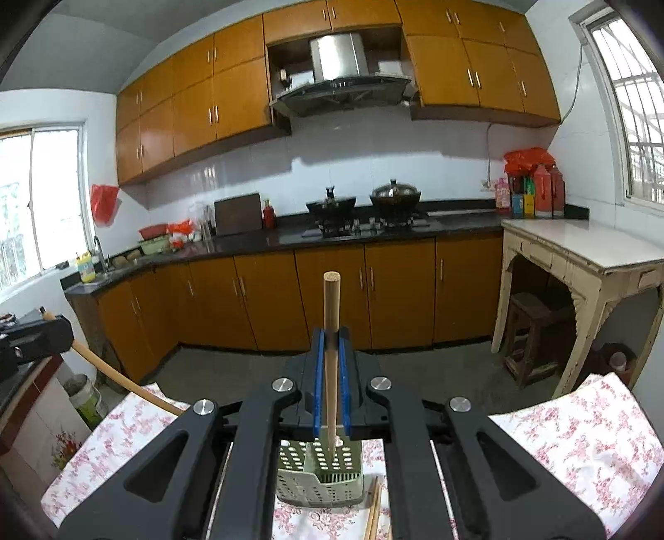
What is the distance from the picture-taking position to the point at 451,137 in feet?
5.033

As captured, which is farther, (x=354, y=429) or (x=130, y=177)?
(x=130, y=177)

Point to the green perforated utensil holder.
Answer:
[320,478]

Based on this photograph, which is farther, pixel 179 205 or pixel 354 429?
pixel 179 205

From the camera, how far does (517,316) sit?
3.432ft

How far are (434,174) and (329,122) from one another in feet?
2.764

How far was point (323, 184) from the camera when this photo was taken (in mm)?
1788

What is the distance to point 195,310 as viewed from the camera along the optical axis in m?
1.623

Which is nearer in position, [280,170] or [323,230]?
[323,230]

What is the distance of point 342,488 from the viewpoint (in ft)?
0.731

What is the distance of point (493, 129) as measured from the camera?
4.742 feet

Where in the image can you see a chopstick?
[331, 332]

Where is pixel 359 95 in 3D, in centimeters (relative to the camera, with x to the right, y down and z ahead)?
(17.0, -108.0, 131.8)

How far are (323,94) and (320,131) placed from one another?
1.430ft

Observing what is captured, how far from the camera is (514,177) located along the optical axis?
1.433 m

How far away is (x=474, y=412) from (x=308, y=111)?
6.194 feet

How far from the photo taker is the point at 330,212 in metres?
1.460

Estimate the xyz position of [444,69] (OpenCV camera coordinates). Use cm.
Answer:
(68.3, -120.9, 108.1)

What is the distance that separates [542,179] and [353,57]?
144.7 cm
